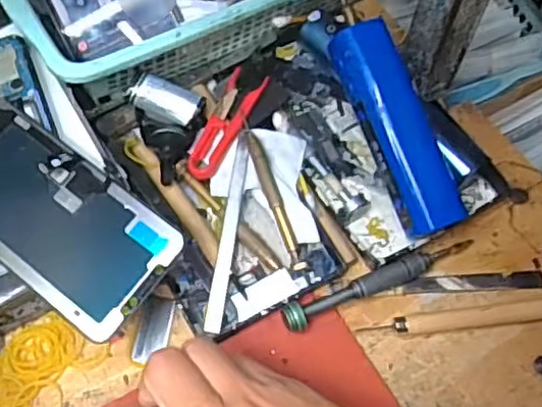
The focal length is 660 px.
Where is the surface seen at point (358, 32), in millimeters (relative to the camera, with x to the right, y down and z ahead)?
(52, -103, 403)

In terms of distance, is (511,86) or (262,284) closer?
(262,284)

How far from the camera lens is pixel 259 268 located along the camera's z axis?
40.5 cm

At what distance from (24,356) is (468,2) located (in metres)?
0.329

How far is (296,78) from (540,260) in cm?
19.6

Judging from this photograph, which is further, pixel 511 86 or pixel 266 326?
pixel 511 86

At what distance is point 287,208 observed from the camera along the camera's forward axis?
0.410m

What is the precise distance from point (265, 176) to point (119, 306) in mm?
124

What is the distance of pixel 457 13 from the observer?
397mm

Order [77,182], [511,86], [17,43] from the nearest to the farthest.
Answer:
1. [77,182]
2. [17,43]
3. [511,86]

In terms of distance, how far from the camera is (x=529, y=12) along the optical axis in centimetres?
64.4

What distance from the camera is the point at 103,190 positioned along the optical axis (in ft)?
1.189

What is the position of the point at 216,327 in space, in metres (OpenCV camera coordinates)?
(-0.031, 0.071, 0.380)

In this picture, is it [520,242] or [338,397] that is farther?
[520,242]

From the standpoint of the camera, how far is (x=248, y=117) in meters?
0.427

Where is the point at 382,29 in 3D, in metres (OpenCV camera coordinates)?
(0.067, -0.105, 0.404)

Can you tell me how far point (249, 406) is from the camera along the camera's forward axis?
0.973 feet

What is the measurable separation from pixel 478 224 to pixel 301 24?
0.178 m

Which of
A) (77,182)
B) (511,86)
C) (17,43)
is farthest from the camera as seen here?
(511,86)

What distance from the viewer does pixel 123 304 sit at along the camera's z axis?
342mm

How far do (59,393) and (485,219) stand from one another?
0.279 metres

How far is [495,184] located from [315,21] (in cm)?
16.1

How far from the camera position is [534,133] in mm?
578
